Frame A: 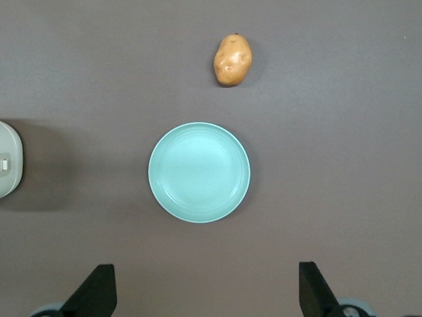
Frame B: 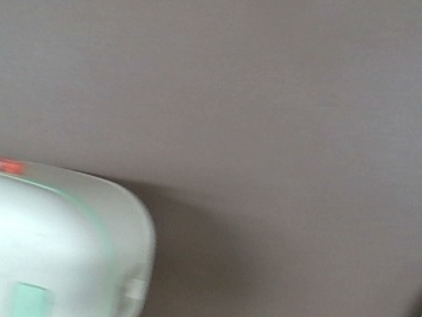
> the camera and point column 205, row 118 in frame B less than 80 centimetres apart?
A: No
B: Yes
B
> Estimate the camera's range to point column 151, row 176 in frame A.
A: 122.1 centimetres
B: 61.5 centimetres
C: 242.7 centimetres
B
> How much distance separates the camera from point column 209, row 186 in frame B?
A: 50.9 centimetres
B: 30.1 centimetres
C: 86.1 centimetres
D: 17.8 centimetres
A
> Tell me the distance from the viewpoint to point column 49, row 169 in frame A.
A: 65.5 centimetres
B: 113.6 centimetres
A
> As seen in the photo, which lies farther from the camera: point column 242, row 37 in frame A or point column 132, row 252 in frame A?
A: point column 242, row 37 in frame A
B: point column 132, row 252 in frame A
B
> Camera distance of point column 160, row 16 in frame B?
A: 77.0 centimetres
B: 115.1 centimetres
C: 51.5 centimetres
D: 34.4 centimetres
C
